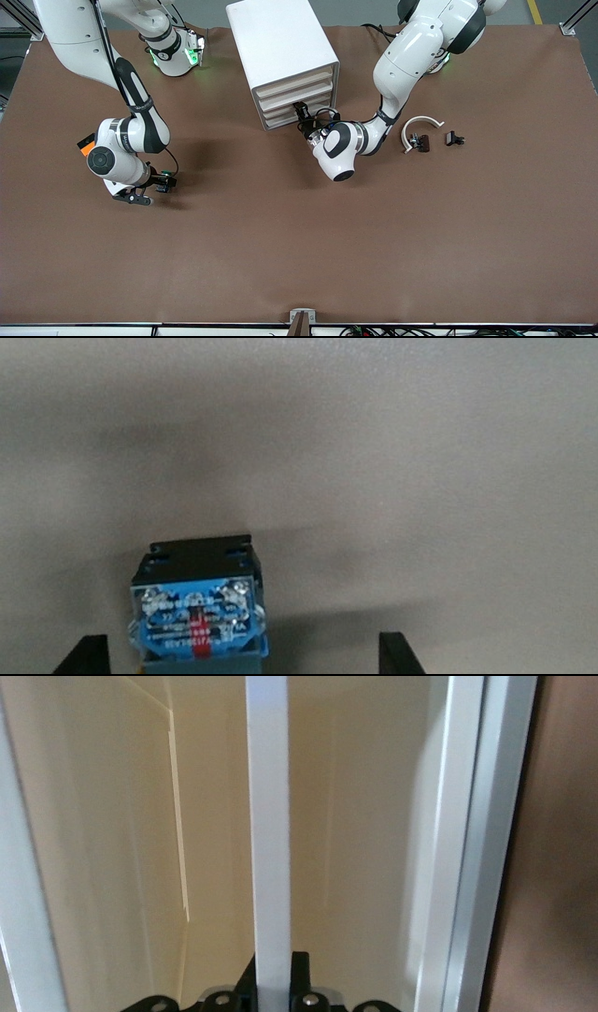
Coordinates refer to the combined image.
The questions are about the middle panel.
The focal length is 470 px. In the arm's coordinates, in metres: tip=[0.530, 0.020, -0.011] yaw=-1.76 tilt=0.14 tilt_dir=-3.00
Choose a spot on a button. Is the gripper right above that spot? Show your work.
Button: pixel (197, 634)
Going straight down, the gripper lands at: (243, 643)
Gap right in the picture ≈ -0.012 m
Gap up in the picture ≈ 0.024 m
Picture right, in the arm's axes = (cos(yaw), sin(yaw)) = (cos(-1.76), sin(-1.76)) = (-0.188, -0.982)
Picture up, in the arm's axes = (-sin(yaw), cos(yaw)) = (0.982, -0.188)
Move = gap right × picture right + gap up × picture up = -0.012 × (-0.188, -0.982) + 0.024 × (0.982, -0.188) = (0.026, 0.007) m
New position = tip + move = (0.530, 0.020) + (0.026, 0.007) = (0.556, 0.027) m
Distance to move = √(0.026² + 0.007²) = 0.027 m
Lined up (within 0.02 m)? 0.027 ≥ 0.02, so no
